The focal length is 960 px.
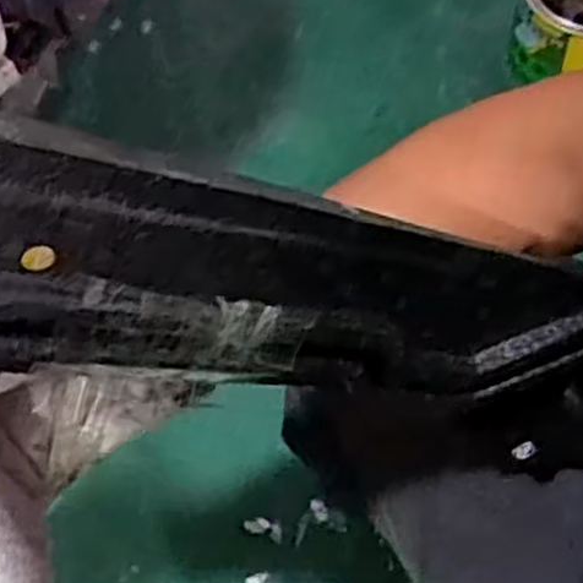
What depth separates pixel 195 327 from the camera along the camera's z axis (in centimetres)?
35.3

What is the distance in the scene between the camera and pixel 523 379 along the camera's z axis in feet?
1.53

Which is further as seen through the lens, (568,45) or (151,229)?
(568,45)

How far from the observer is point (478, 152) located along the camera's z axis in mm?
465

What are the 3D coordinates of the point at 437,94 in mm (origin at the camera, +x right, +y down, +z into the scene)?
(194, -261, 1261)

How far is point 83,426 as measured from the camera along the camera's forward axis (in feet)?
1.34

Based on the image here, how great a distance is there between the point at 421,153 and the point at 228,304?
175 mm

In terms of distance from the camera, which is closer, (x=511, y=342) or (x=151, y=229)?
(x=151, y=229)

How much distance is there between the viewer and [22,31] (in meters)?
0.93

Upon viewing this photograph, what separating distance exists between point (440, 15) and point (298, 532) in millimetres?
633

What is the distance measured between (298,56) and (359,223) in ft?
2.87

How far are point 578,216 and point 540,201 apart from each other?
0.84 inches

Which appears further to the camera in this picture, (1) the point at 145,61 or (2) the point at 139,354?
(1) the point at 145,61

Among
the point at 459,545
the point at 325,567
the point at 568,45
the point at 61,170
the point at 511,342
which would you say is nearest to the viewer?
the point at 61,170

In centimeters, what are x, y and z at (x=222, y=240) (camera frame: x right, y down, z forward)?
(-2.4, -1.8, 34.3)

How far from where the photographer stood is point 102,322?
1.096 ft

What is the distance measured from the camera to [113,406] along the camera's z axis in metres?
0.41

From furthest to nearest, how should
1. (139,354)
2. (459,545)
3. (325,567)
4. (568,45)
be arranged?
(568,45)
(325,567)
(459,545)
(139,354)

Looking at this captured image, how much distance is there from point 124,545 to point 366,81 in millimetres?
622

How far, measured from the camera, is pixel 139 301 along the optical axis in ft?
1.10

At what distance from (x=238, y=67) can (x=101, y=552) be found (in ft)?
1.97

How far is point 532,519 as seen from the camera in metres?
0.55

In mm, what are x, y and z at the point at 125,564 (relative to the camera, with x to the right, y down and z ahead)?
(-156, 257, 929)
